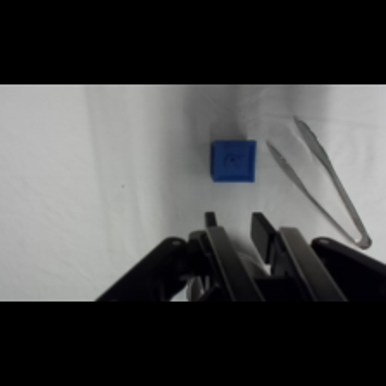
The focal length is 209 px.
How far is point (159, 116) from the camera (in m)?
0.316
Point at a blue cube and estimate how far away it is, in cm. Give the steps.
Location: (233, 161)
Edges: (210, 161), (254, 161)
Apparent size = 254 - 210 = 44 px
Actual size ≈ 5.8 cm
Depth = focal length × actual size / apparent size = 209 × 5.8 / 44 = 27.6 cm
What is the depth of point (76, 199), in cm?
34.5
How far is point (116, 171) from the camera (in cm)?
33.4
